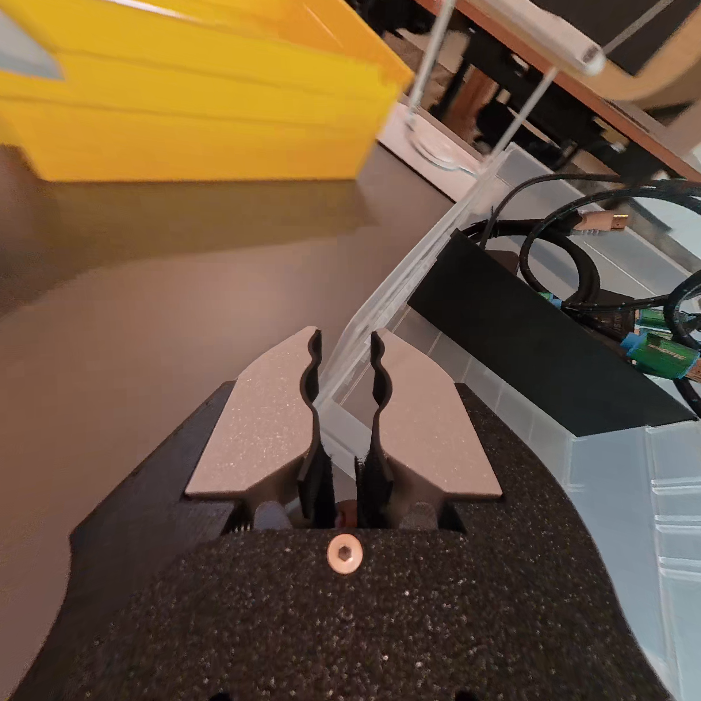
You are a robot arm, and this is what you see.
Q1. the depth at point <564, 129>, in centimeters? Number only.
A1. 127.3

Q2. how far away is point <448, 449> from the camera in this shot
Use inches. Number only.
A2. 2.9

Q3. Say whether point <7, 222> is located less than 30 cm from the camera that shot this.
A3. yes

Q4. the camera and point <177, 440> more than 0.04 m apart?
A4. yes

